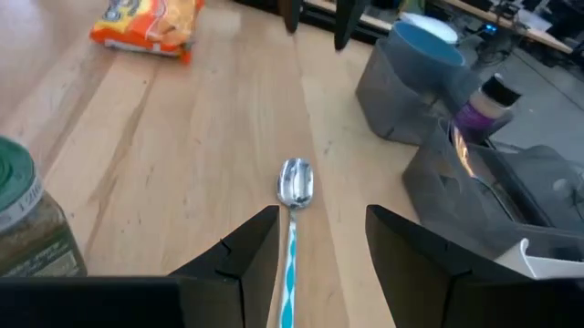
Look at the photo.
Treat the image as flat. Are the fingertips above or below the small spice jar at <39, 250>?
The fingertips appear above the small spice jar at <39, 250> in the image.

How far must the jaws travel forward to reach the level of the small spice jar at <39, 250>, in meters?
0.010 m more.

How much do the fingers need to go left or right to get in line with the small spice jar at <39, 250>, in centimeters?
It comes to 12.2 cm left.

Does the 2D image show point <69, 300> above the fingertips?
No.

